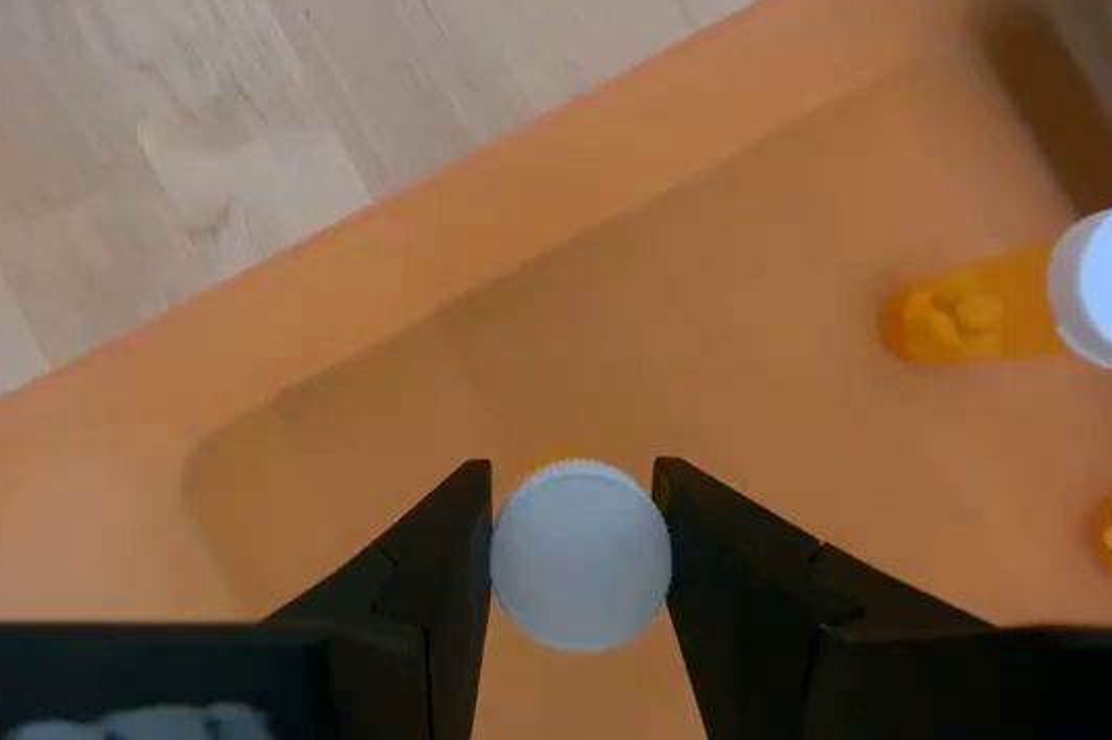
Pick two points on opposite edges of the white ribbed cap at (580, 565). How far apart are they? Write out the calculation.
Real size ≈ 2.7 cm
Opposite edges: (580, 460), (580, 649)
Size in the image = 649 - 460 = 189 px
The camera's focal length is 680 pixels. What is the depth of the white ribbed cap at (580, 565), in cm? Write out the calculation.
Depth = focal length · real size / size in the image = 680 · 2.7 / 189 = 9.7 cm
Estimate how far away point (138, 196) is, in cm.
17.4
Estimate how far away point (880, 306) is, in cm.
16.9
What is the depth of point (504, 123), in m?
0.173
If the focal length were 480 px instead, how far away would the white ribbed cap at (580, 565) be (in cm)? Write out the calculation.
Depth = focal length · real size / size in the image = 480 · 2.7 / 189 = 6.9 cm
